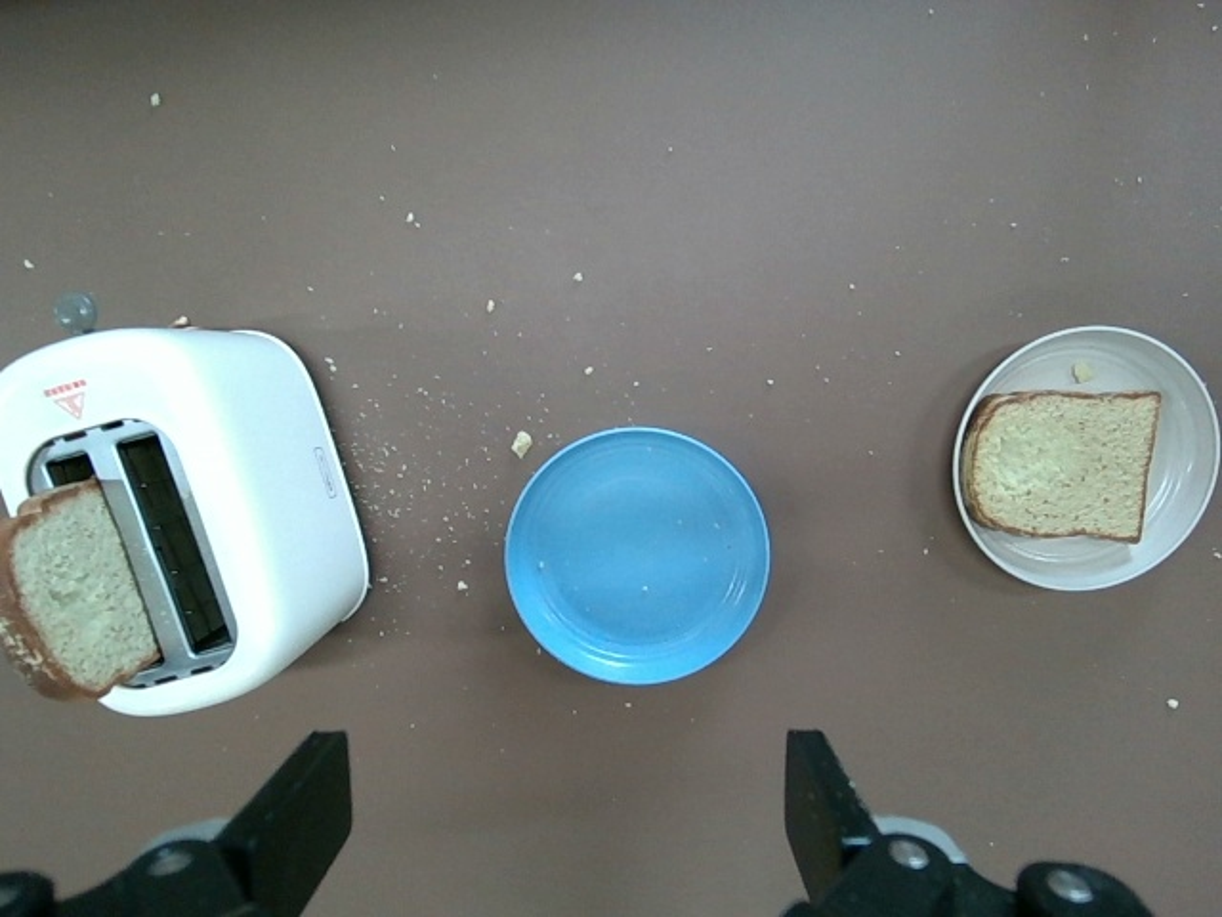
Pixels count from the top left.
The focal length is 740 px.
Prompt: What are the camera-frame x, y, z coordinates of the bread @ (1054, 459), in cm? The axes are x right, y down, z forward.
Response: (32.1, -0.5, 53.9)

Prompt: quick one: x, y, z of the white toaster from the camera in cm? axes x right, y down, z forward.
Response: (-22.9, -1.8, 40.5)

